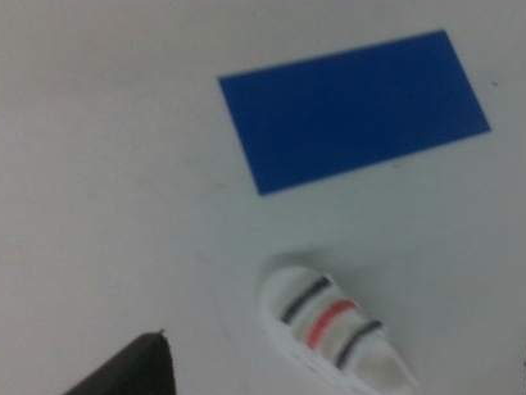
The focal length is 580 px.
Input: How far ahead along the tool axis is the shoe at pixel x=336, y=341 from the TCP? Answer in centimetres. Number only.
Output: 19.5
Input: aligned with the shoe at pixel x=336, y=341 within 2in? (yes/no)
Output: No.
